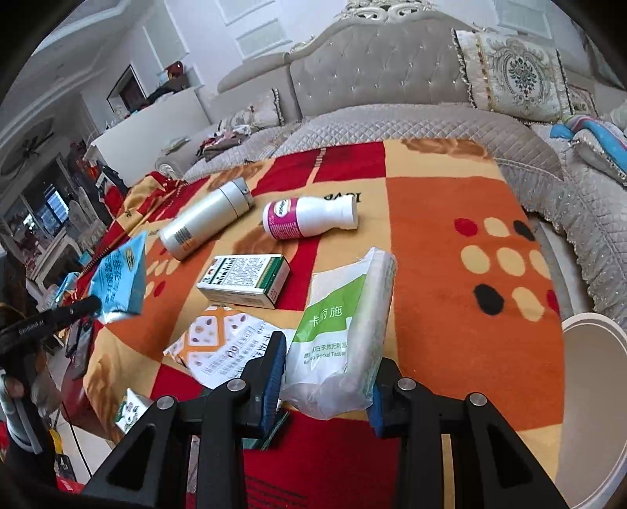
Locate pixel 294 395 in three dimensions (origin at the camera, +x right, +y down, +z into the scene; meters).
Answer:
(-0.009, 0.048, 0.091)

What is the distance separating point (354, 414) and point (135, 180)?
1.92 meters

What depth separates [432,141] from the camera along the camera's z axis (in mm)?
394

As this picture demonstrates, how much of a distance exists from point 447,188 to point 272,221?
0.24 metres

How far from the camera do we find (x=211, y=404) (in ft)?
0.21

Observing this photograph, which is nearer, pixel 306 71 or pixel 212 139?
pixel 306 71

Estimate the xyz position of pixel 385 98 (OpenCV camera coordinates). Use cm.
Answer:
(41.2, -105.8, 109.5)

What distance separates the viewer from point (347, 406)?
0.08m

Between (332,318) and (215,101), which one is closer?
(332,318)

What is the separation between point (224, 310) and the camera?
0.22 m

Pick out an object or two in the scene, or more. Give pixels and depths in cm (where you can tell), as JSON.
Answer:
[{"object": "smooth white bin", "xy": [592, 396]}, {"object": "glossy white plastic bottle", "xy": [310, 217], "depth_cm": 26.6}, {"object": "cardboard box", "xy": [245, 280], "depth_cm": 24.0}, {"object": "tissue pack", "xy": [345, 329], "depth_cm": 9.2}, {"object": "smooth satin-metal flask", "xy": [204, 223], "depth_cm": 35.1}]

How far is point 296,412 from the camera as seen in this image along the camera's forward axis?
0.16 meters

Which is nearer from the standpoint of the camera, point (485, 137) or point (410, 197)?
point (410, 197)

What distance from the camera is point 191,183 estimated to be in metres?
0.70

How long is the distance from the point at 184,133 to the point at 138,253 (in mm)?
2121

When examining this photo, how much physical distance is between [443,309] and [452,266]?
1.93 inches

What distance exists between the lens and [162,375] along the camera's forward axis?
0.23m

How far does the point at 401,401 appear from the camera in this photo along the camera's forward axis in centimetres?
7.1
